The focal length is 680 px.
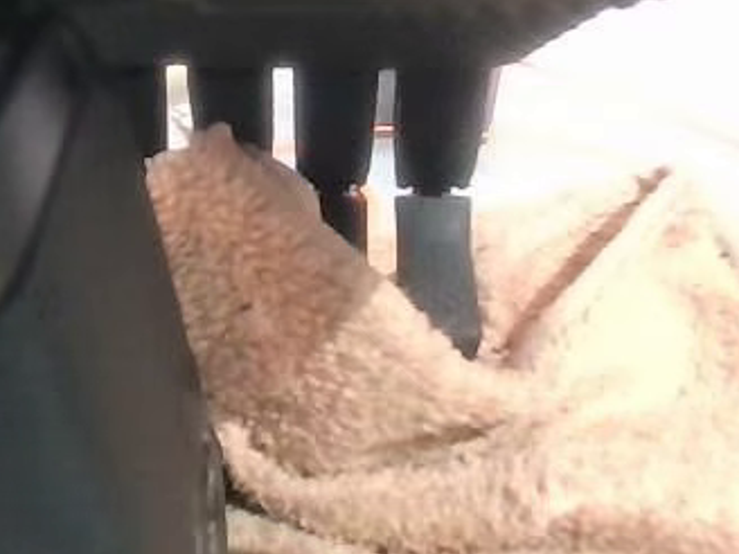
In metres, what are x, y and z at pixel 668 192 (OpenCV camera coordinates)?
(0.072, -0.021, 0.177)

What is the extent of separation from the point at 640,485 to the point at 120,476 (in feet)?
0.290

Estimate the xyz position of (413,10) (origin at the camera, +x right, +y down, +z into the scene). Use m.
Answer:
(0.004, -0.027, 0.068)

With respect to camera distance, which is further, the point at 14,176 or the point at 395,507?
the point at 395,507

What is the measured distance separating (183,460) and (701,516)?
8.5cm

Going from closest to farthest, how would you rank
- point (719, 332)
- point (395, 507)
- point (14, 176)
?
point (14, 176)
point (395, 507)
point (719, 332)

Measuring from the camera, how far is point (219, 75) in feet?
0.342

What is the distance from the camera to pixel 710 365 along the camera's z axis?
145 mm

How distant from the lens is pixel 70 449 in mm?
57

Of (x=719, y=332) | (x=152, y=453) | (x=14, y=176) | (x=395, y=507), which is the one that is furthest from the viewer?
(x=719, y=332)

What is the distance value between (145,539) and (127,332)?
0.074 feet

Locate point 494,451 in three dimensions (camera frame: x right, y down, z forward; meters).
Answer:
(0.019, 0.026, 0.110)

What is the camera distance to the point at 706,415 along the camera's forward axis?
0.445 feet

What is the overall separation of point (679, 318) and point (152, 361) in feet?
0.400

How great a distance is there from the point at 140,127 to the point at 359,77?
0.118 feet

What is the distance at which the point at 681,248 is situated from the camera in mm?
167

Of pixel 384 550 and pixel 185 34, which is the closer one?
pixel 185 34

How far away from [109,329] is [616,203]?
14.6 cm

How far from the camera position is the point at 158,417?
6.9 centimetres

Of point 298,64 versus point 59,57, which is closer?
point 59,57

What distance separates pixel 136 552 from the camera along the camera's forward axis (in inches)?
2.67

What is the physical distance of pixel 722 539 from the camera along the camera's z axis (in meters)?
0.116

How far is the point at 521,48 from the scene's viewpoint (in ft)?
0.266
